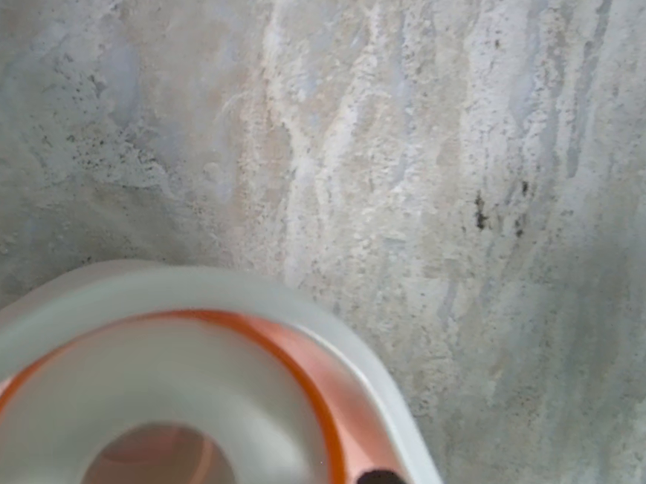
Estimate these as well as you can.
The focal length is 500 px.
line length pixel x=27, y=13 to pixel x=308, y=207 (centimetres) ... 9.9
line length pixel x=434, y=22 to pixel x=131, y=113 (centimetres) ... 10.2
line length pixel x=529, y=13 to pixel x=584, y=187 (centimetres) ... 6.3
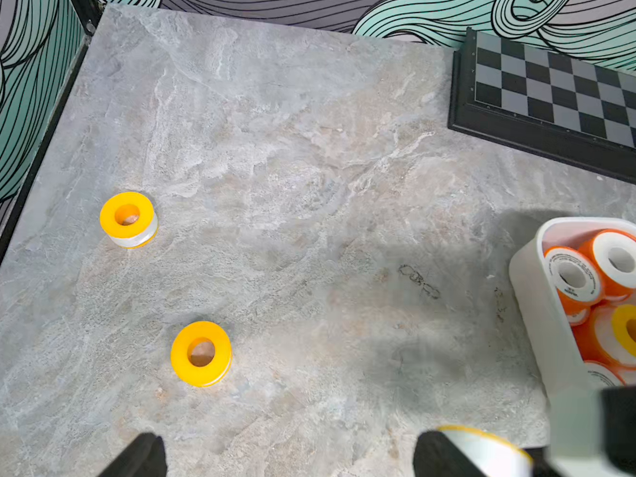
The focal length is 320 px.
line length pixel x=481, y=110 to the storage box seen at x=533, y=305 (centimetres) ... 27.6
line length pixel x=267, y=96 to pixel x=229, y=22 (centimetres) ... 17.8
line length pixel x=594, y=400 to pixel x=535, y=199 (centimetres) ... 40.6
